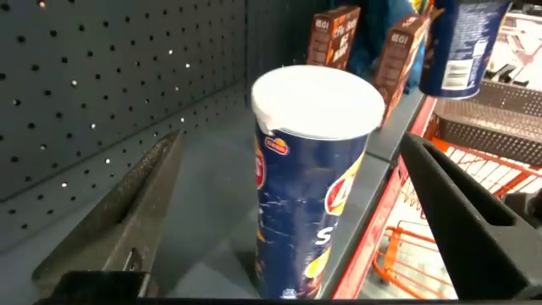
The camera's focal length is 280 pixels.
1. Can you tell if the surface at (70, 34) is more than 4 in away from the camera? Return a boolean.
True
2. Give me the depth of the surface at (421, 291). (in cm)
About 120.3 cm from the camera.
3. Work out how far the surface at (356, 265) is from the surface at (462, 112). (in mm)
roughly 706 mm
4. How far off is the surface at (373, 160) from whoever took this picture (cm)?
The surface at (373, 160) sits about 43.0 cm away.
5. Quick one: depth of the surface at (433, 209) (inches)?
4.0 in or so.
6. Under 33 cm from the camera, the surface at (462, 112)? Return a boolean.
False
